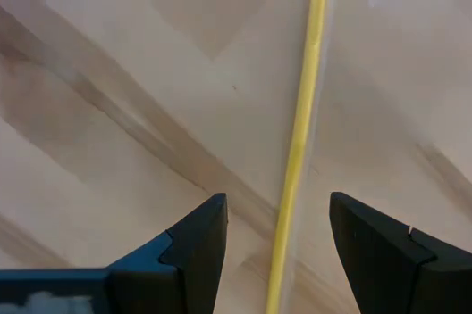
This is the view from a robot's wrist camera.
sideways offset the yellow stick vs gripper
In m, please.
right by 0.012
How far off is the yellow stick from whoever took this picture, in m?
0.124
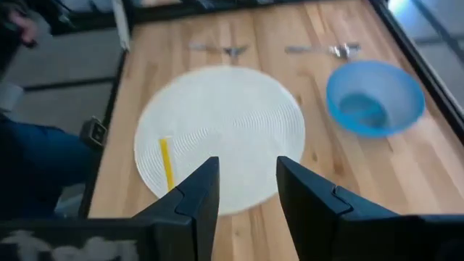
sideways offset the yellow straw vs gripper
In m, please.
left by 0.156
How far off is the yellow straw from whoever took this picture, in m?
0.509
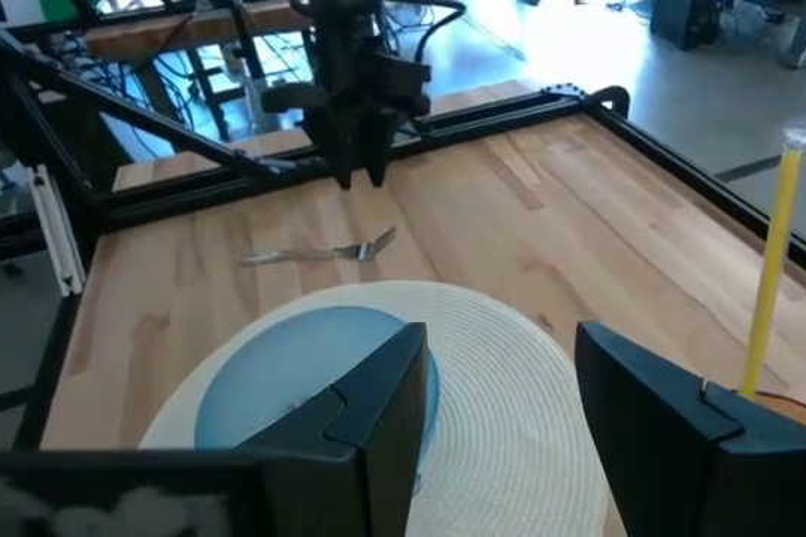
sideways offset the yellow straw vs gripper
In m, please.
right by 0.115
How far off is the yellow straw from whoever took this picture, in m?
0.195
